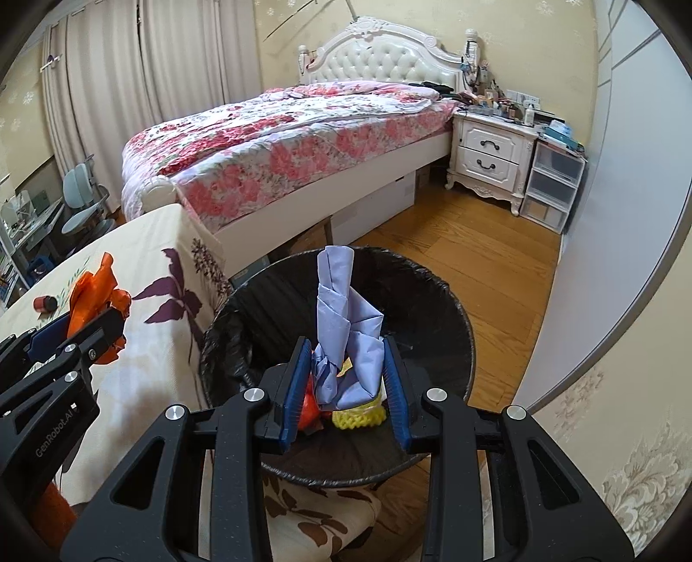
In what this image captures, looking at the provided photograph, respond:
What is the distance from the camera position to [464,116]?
1.244 meters

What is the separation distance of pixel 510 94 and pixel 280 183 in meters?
1.732

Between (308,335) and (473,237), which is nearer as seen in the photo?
(308,335)

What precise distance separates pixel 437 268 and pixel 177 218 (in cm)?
101.9

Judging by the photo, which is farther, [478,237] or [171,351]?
[478,237]

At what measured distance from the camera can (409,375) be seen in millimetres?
87

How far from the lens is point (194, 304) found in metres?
0.276

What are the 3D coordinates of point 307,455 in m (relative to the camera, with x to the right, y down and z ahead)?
(-0.036, 0.160, 0.202)

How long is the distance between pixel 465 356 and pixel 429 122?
1.354 meters

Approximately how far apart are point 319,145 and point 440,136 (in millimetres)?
919

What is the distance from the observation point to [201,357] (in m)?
0.224

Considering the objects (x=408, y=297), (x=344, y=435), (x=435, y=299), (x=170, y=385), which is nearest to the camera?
(x=170, y=385)

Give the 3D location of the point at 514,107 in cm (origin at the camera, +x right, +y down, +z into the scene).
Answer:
(109.3, -112.2, 121.7)

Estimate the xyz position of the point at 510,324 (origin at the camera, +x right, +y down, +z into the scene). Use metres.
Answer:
(0.619, 0.171, 0.870)

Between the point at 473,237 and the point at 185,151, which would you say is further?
the point at 473,237

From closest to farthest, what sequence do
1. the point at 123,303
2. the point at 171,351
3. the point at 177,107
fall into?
1. the point at 123,303
2. the point at 171,351
3. the point at 177,107

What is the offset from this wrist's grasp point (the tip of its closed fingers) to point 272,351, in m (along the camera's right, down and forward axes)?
(-0.093, 0.052, 0.181)

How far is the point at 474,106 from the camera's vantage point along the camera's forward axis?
4.223ft

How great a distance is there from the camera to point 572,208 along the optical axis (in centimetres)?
115.4

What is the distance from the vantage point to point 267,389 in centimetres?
7.9

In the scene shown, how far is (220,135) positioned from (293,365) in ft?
2.629

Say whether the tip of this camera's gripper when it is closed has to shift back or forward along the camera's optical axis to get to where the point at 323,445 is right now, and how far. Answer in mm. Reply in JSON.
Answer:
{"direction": "forward", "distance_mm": 98}

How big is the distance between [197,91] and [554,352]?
336.4cm

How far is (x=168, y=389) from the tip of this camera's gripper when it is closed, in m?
0.136

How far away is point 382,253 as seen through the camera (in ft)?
1.056

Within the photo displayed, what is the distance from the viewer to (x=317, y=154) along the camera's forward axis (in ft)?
2.673

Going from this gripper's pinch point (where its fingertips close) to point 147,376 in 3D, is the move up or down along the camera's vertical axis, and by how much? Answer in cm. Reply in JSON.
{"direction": "down", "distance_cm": 3.6}
